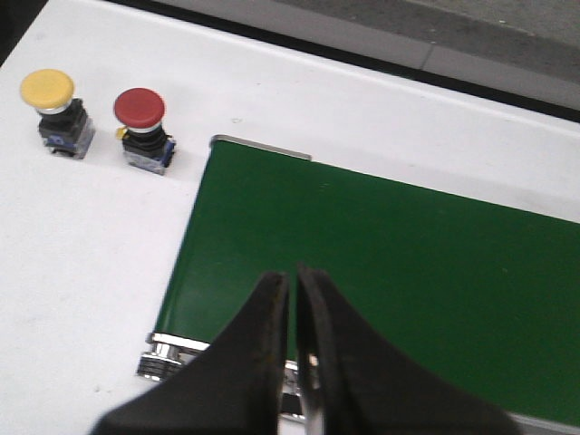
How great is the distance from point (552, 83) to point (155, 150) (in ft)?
1.33

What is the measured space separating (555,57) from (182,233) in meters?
0.39

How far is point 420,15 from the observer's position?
42.5cm

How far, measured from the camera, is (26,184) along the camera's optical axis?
1.246 ft

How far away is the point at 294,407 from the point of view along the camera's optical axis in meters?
0.28

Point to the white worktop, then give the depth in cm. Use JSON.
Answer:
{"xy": [81, 262], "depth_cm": 35.5}

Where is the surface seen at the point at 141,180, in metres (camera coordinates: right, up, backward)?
(-0.132, 0.015, -0.395)

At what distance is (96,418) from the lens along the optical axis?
30.7 cm

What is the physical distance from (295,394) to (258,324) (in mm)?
227

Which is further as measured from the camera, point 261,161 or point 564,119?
point 564,119

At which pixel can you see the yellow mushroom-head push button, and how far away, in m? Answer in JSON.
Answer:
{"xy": [53, 99], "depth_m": 0.335}

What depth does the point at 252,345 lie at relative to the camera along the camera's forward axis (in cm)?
7.8

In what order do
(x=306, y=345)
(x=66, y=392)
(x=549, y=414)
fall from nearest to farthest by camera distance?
(x=306, y=345) → (x=549, y=414) → (x=66, y=392)

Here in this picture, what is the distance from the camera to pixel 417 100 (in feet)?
1.60

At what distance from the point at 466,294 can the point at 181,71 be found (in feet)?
1.12

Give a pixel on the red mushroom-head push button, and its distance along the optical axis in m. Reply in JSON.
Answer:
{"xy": [142, 121], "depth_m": 0.338}

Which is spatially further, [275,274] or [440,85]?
[440,85]

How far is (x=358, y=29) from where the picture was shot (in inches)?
18.15

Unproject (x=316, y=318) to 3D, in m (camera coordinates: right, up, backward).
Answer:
(0.005, -0.024, -0.090)

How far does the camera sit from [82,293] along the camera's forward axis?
1.129 ft
